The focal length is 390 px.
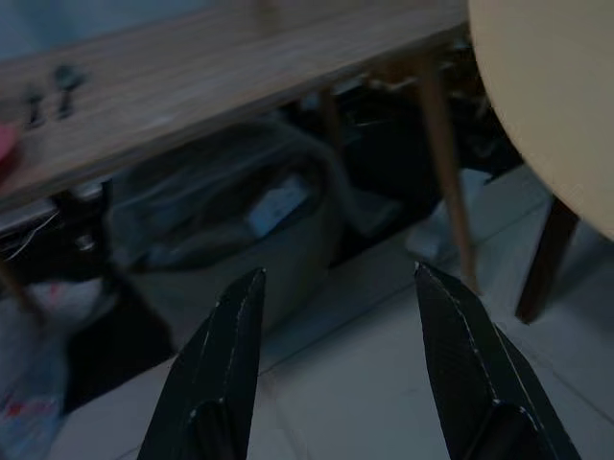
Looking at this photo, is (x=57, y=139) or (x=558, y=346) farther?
(x=558, y=346)

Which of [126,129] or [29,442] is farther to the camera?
[29,442]

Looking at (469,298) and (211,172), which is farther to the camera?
(211,172)

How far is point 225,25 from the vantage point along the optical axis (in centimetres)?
74.8

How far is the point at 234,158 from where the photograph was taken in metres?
0.860

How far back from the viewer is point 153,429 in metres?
0.063

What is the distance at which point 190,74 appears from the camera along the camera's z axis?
532 millimetres

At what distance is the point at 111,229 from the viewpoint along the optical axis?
820 mm

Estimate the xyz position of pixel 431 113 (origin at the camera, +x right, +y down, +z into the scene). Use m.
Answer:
(0.223, -0.213, 0.721)

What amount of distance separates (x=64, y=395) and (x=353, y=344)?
69.1 cm

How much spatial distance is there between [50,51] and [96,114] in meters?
0.489

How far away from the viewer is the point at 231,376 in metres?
0.073

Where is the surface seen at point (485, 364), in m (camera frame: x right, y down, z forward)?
(0.032, 0.025, 0.071)

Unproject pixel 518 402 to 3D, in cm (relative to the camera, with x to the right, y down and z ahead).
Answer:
(3.5, 2.9, 6.5)

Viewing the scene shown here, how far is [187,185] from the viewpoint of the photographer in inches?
32.65

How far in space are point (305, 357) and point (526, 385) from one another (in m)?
0.900

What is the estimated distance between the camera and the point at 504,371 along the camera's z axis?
70 millimetres

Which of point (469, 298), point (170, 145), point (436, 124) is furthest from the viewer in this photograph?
point (436, 124)

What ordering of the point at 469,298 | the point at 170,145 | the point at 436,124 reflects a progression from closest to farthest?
1. the point at 469,298
2. the point at 170,145
3. the point at 436,124

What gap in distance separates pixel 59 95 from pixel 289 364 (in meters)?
0.697

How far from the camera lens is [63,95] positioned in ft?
1.748

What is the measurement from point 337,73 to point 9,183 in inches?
14.97

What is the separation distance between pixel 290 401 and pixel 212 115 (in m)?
0.655
